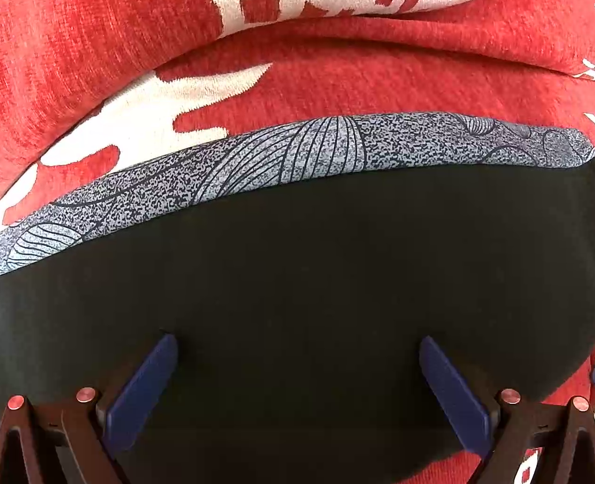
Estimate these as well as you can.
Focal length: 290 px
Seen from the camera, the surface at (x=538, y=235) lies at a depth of 0.12 metres.
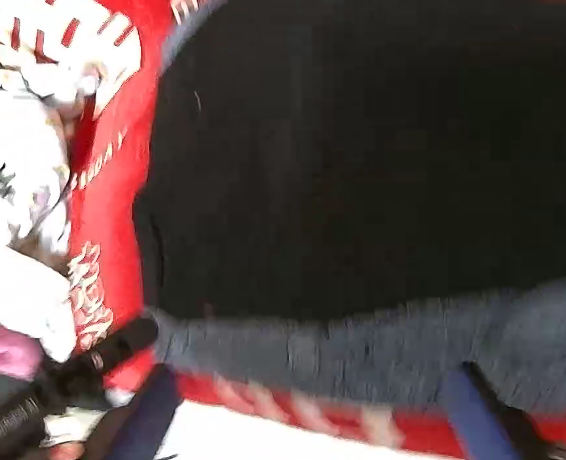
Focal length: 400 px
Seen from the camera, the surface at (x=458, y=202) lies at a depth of 0.15 metres.
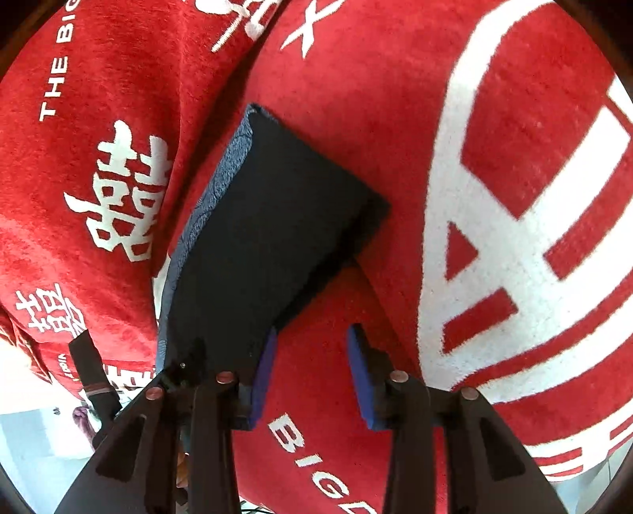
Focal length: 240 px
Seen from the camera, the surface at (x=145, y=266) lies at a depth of 0.30 metres.
